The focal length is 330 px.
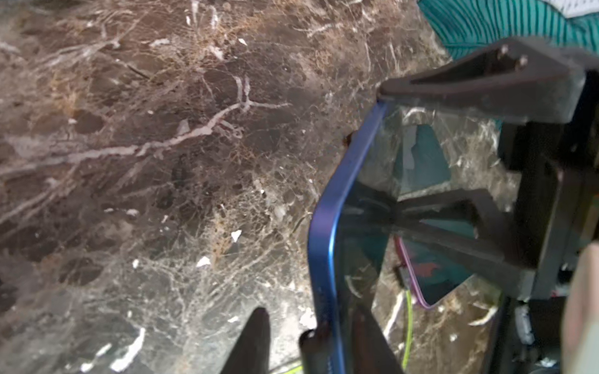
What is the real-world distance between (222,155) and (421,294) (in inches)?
8.68

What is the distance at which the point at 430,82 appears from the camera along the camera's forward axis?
0.518 ft

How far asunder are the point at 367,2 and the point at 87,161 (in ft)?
1.264

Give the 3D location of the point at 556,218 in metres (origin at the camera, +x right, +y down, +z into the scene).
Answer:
(0.115, 0.012, 0.147)

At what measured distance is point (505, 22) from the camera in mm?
500

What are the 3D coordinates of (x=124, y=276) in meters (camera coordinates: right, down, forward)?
(-0.102, 0.047, 0.205)

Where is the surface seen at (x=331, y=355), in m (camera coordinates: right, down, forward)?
(0.010, 0.047, 0.109)

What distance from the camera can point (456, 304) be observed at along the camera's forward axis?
1.177ft

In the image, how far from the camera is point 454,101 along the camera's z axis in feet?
0.455

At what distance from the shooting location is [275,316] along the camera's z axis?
24.9 centimetres

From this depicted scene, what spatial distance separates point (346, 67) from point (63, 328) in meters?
0.317

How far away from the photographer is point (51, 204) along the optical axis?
0.193 meters

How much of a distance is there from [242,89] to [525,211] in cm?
22.0

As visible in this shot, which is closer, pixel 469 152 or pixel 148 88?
pixel 148 88

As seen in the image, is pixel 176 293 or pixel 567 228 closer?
pixel 567 228

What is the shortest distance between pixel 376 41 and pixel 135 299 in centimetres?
37.1

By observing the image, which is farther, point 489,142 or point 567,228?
point 489,142

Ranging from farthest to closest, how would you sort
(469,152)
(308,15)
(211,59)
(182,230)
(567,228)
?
(469,152)
(308,15)
(211,59)
(182,230)
(567,228)

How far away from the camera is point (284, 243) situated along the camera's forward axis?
26.7 cm

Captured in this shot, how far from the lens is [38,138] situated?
0.195m

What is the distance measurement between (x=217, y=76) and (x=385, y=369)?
24.5cm

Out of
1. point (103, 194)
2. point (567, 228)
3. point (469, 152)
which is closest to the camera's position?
point (567, 228)

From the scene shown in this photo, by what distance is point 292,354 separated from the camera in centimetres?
24.9
